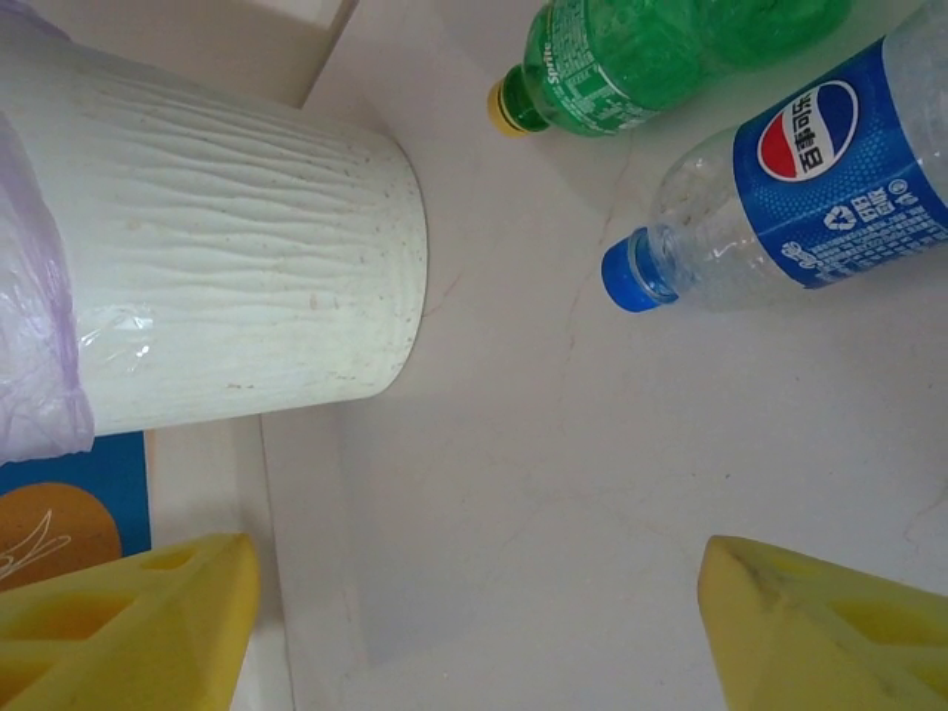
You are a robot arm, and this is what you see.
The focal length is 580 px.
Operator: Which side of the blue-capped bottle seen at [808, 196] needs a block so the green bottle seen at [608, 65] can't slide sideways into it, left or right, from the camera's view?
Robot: left
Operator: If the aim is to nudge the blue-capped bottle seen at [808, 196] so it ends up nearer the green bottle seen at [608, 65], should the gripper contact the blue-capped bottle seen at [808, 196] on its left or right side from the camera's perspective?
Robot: right
